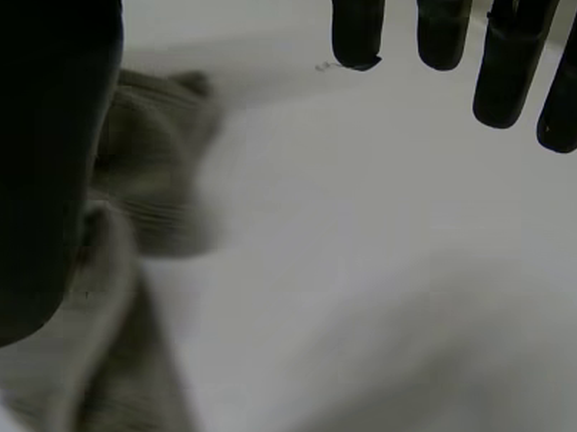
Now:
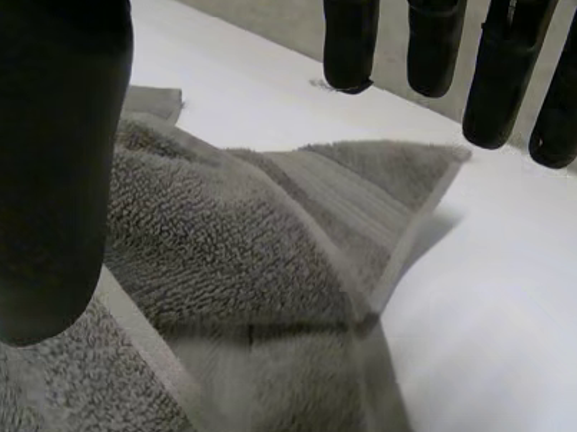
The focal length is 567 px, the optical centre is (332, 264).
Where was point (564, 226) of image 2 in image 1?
out of view
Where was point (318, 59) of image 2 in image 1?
hidden
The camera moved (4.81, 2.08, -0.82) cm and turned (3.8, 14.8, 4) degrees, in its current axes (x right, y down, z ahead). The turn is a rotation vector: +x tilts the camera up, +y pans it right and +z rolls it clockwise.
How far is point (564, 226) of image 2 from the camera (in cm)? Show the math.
Match in image 1: out of view, so can't triangulate
Depth by eye ≈ 49.8 cm
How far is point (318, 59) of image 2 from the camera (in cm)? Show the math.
Match in image 1: hidden, so can't triangulate
Depth by eye ≈ 76.3 cm
